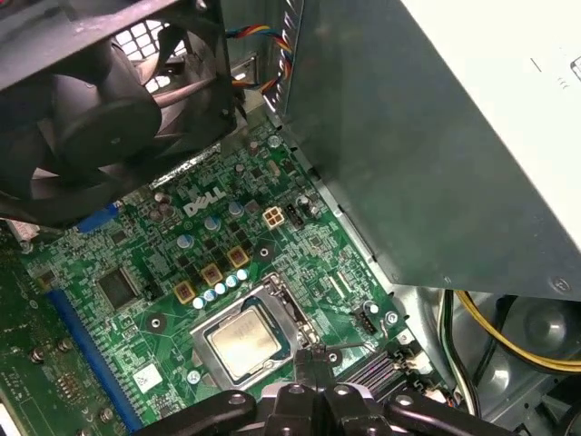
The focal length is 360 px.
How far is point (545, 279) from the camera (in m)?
0.10
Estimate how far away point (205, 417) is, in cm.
9.2
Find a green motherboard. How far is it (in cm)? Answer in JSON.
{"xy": [221, 268], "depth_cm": 21.5}
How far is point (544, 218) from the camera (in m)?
0.09
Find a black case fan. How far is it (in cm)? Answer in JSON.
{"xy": [87, 135], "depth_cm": 11.4}
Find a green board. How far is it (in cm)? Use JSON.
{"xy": [315, 258], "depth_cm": 22.3}
